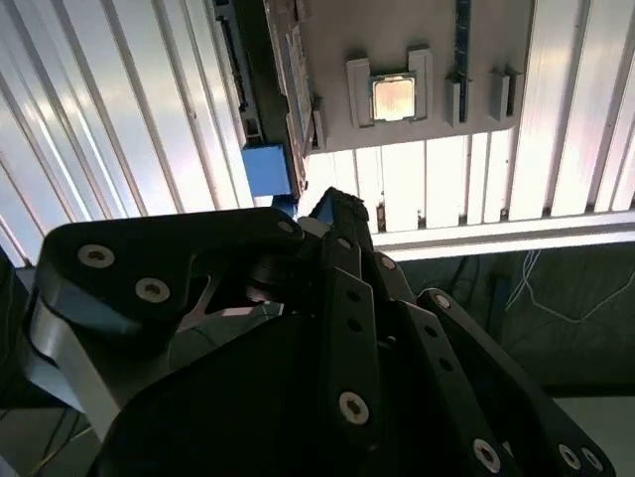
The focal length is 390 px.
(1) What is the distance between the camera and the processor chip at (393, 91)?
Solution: Roughly 30.9 cm.
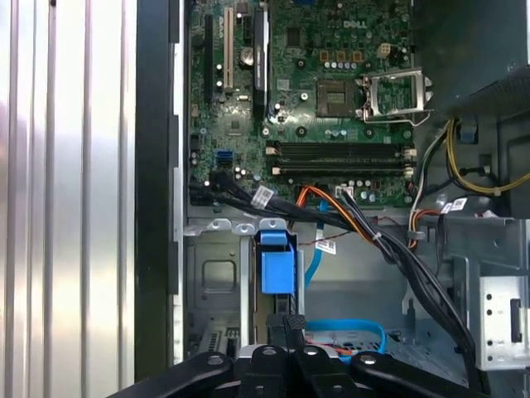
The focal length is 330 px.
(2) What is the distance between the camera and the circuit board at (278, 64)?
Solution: Roughly 35.8 cm.
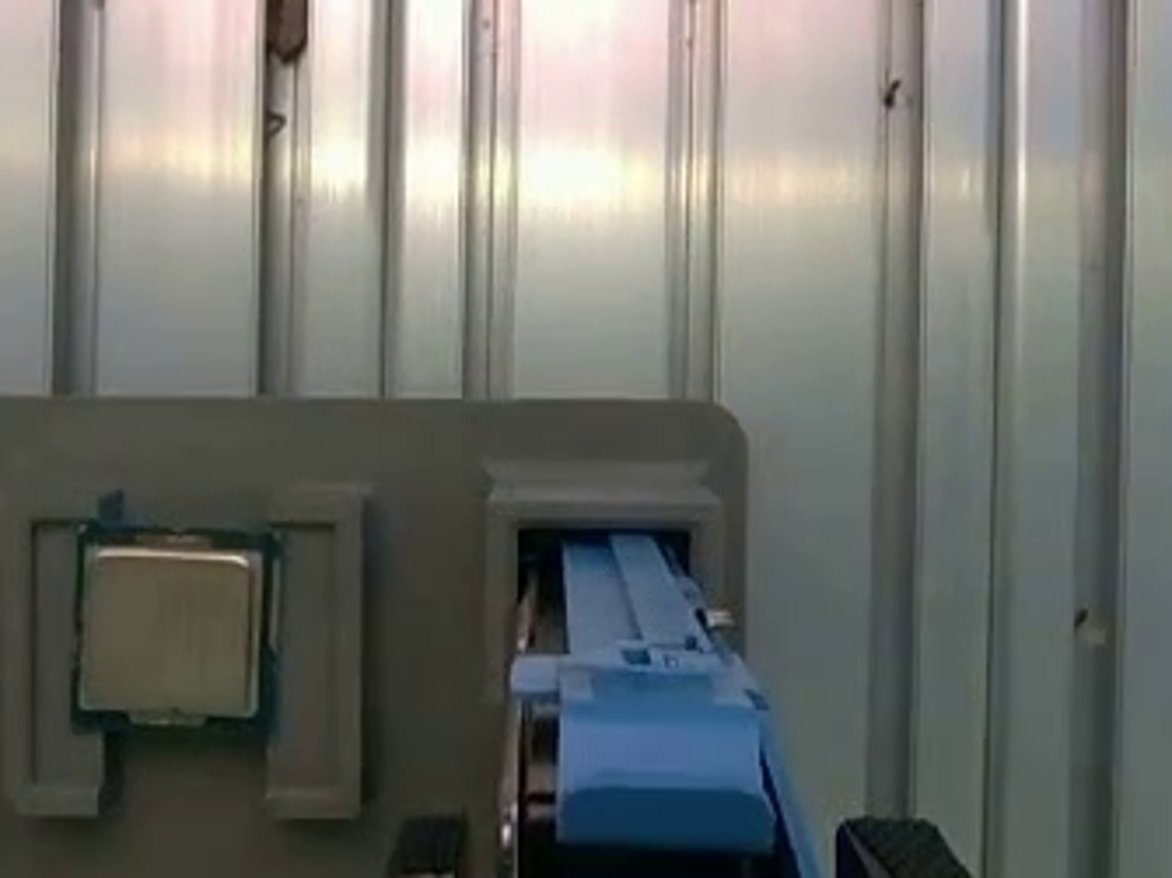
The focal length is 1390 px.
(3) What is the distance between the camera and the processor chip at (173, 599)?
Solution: Roughly 24.7 cm.
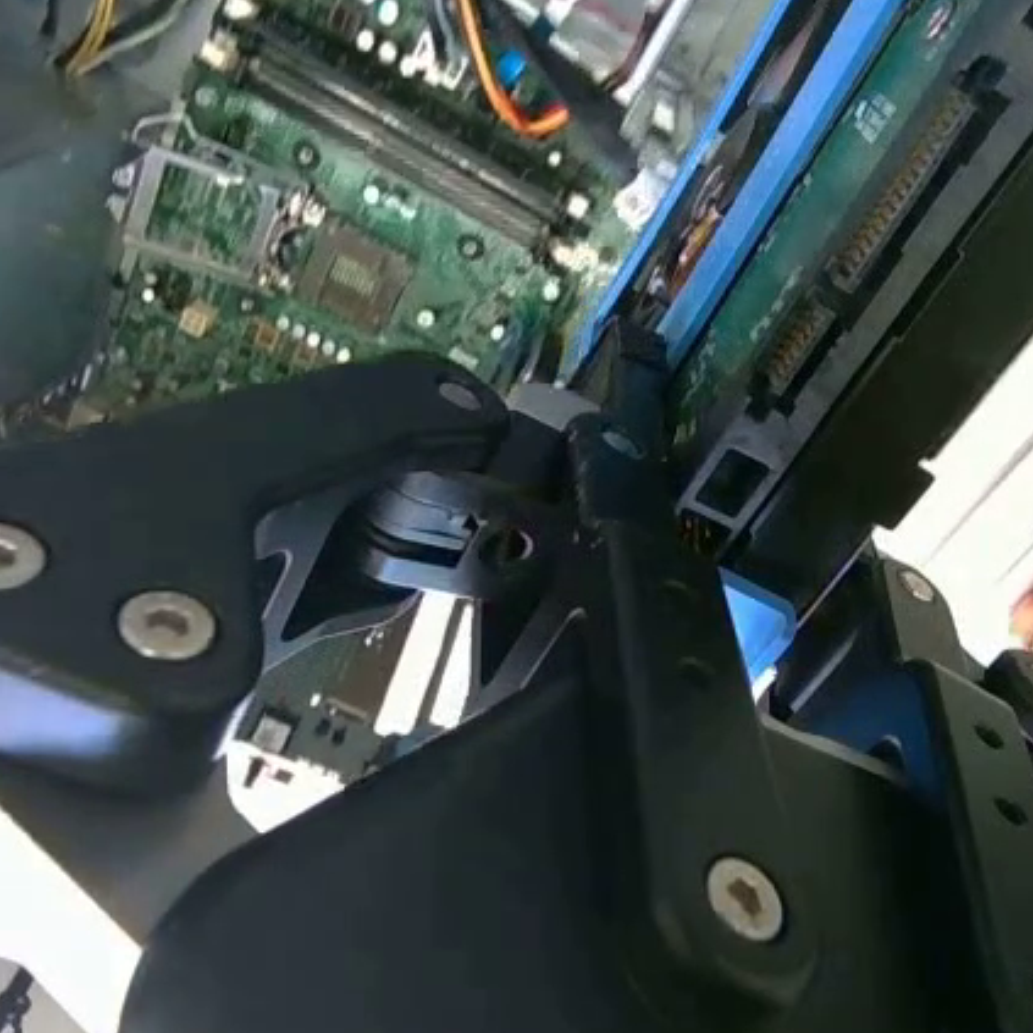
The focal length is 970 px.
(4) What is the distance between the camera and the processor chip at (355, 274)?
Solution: Roughly 42.0 cm.
